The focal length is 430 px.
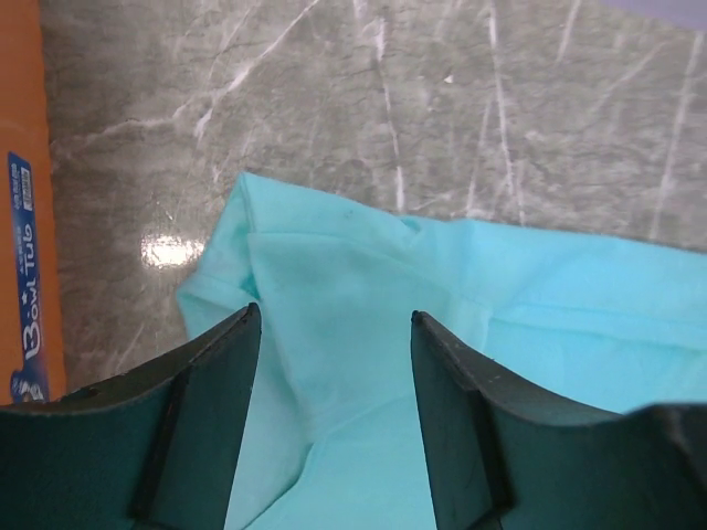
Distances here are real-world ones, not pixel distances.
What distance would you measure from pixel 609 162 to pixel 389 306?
24.8cm

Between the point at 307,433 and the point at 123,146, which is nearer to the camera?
the point at 123,146

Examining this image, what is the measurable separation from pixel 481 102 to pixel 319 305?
20.7cm

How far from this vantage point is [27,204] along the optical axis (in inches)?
7.58

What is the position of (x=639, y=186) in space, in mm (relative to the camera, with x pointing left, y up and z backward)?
(-264, 75, -394)

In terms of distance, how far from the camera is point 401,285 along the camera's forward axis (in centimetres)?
31.1

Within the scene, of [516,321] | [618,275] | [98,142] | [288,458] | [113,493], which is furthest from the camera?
[618,275]

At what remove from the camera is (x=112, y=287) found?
264 millimetres

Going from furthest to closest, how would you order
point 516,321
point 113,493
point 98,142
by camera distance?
1. point 516,321
2. point 98,142
3. point 113,493

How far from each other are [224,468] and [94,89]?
25.1 centimetres

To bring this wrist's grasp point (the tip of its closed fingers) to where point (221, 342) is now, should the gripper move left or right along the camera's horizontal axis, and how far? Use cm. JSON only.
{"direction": "left", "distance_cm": 2.7}

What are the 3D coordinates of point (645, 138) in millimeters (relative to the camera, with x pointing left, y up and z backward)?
(-272, 120, -396)

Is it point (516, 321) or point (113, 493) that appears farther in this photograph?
point (516, 321)

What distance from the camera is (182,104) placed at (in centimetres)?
27.6

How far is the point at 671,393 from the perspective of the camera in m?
0.40

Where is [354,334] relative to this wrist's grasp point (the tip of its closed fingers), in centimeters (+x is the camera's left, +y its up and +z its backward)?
(-0.7, -2.9, -15.4)

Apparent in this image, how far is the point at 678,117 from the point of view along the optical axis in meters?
0.41

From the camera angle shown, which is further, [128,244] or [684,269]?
[684,269]

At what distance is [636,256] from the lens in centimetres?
38.6

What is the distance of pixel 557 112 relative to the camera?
0.37 meters

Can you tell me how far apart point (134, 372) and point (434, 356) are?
0.227ft

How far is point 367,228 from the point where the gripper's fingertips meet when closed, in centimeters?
16.0

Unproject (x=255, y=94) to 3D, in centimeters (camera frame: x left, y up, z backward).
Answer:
(6.5, 11.7, -29.0)

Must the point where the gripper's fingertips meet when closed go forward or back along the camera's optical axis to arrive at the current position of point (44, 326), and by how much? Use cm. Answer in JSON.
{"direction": "forward", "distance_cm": 5.4}

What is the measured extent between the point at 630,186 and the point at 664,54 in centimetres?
13.3

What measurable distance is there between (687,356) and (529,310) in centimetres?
18.8

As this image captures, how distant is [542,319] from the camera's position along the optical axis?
352 millimetres
